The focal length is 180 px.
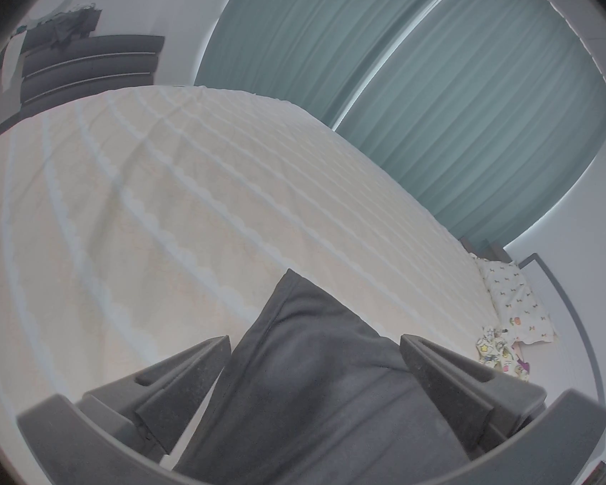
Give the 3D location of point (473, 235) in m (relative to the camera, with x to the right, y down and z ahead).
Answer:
(1.498, -0.080, 1.246)

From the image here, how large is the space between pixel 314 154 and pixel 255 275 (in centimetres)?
45.3

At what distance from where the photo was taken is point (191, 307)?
136 mm

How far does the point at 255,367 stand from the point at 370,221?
0.38 meters

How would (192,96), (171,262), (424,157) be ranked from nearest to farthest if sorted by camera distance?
(171,262) → (192,96) → (424,157)

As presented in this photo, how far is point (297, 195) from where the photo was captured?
325 mm

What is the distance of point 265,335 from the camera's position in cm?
14.6

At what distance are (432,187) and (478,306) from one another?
1.01 metres

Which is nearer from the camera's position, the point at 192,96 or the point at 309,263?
the point at 309,263

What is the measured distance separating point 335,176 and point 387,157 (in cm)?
104.1

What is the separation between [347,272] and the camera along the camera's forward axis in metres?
0.26

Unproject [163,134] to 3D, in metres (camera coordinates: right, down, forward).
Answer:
(-0.241, -0.185, 0.248)

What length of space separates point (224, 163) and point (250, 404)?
31.3cm

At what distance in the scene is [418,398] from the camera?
165 mm

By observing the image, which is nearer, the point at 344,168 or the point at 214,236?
the point at 214,236

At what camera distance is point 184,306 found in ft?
0.44

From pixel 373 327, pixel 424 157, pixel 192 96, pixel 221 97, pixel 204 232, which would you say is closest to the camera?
pixel 204 232

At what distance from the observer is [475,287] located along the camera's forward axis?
2.136 feet

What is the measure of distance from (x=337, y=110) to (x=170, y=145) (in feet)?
4.34

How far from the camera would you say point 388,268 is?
32.4 cm

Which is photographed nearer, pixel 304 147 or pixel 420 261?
pixel 420 261

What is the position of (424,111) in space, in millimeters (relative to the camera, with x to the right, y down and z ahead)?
(821, -912, 957)

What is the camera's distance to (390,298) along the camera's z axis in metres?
0.27
